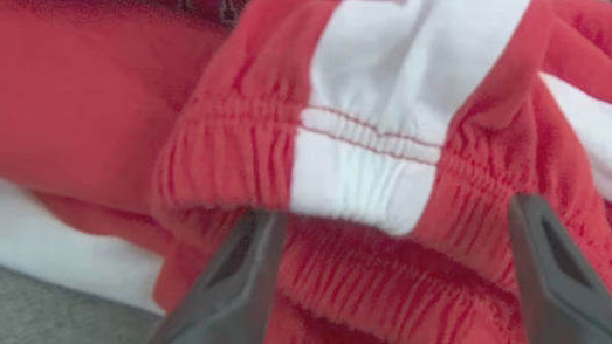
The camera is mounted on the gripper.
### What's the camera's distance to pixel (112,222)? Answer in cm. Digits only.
11.4

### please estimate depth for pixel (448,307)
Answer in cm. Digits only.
10.0

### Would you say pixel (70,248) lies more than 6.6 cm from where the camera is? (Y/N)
Y

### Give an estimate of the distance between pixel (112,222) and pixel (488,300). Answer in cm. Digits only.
7.2

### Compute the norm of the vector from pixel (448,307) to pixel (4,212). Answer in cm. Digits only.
8.4

